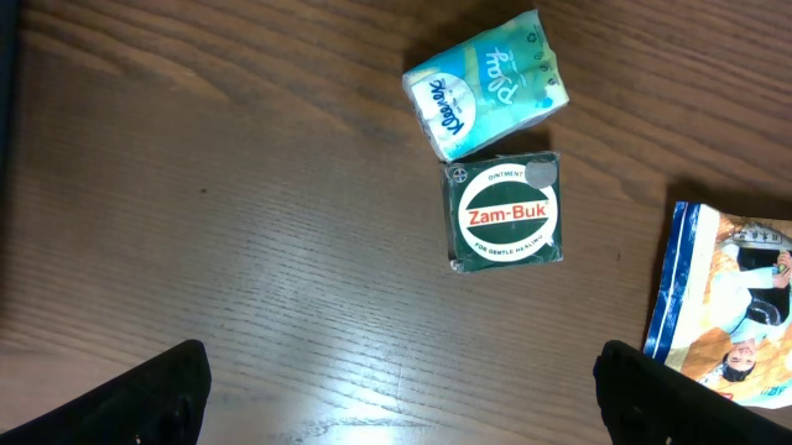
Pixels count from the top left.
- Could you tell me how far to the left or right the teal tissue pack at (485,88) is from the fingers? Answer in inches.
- 1.7in to the right
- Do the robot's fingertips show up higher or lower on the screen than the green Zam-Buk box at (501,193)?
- lower
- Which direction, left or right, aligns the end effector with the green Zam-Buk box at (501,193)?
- right
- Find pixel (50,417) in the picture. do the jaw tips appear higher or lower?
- higher
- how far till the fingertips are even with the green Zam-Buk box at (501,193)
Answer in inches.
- 5.4in
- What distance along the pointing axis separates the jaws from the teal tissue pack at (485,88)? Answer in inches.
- 5.6in
